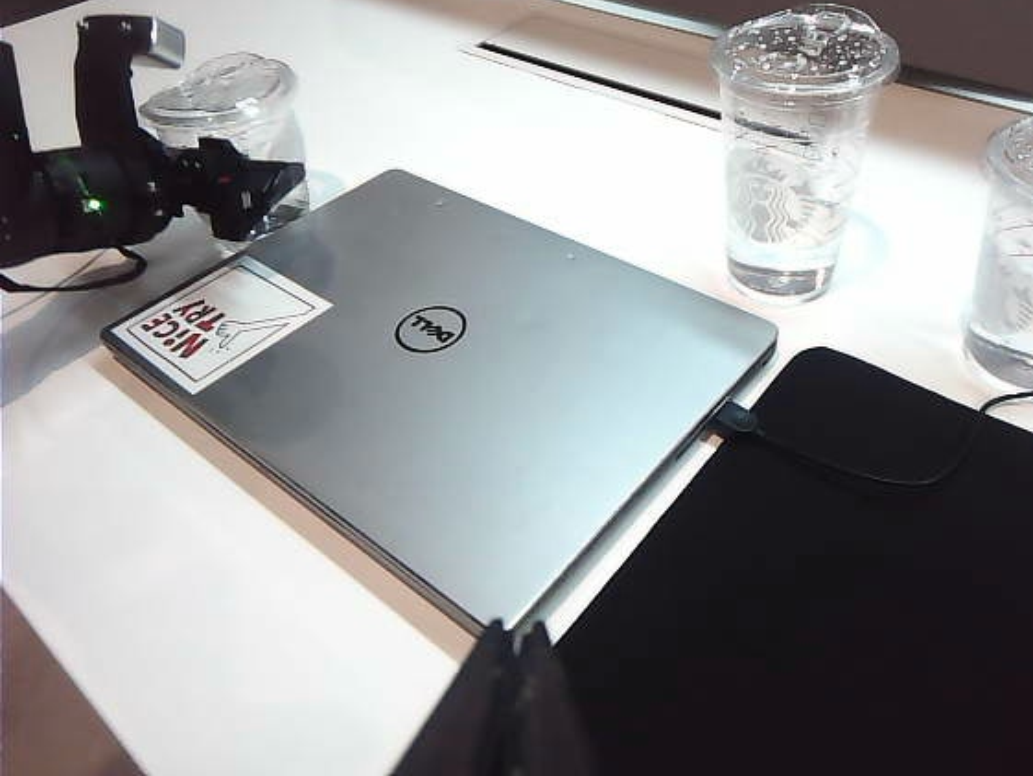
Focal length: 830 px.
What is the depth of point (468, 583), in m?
0.347
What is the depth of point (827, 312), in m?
0.498
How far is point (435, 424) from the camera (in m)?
0.415
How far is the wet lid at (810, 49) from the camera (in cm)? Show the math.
Actual size ≈ 9.3 cm
Opposite edges: (713, 49), (897, 49)
Size in pixels = 897 - 713 = 184 px
Distance from the camera = focal length * actual size / size in pixels = 830 * 9.3 / 184 = 42.0 cm
